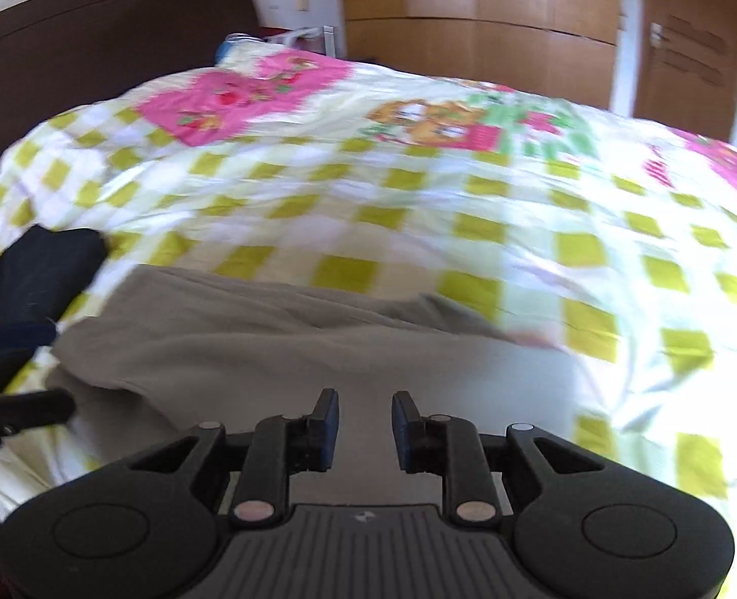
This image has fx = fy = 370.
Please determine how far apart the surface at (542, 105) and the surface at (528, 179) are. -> Approximately 0.556 meters.
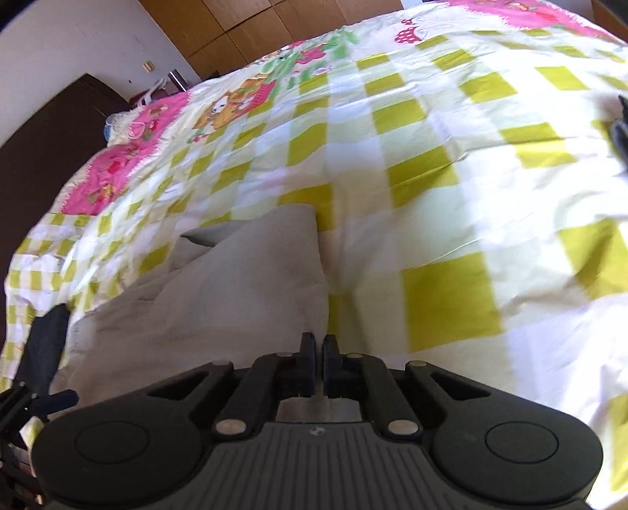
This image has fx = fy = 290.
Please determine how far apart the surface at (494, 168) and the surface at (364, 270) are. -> Approximately 0.127 meters.
